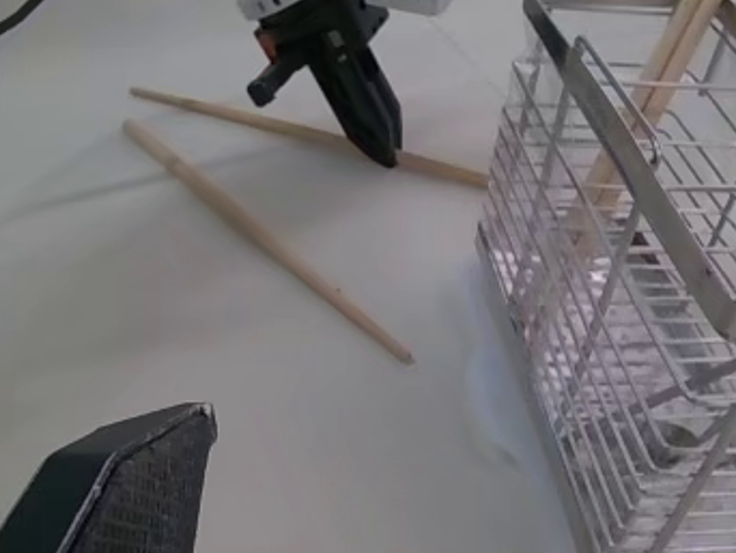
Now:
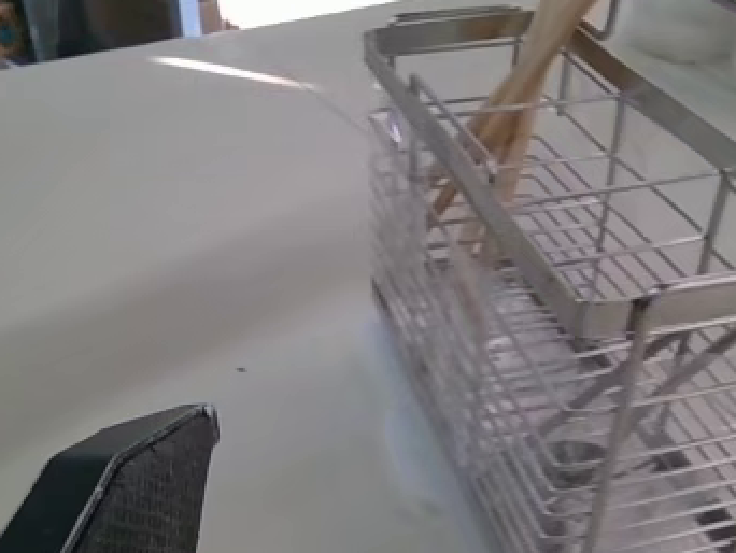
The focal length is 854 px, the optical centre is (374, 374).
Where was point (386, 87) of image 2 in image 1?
[543, 40]
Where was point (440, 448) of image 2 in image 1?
[522, 402]
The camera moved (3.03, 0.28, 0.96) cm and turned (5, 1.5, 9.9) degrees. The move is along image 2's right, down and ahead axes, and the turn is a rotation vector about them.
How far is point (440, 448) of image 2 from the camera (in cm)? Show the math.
Same point in image 1: (522, 402)
Lens distortion: small
With the camera's turn undone = (522, 402) rotated by (-5, -1.5, -9.9) degrees = (509, 452)
Parallax in x = 509 - 440 = 69 px
Pixels from centre = 509 - 374 = 135 px
Depth = (focal length * move right - pixels from centre * move ahead) / parallax = (854 * 3.03 - 135 * 0.96) / 69 = (2587.62 - 129.6) / 69 = 2458.02 / 69 = 35.6 cm
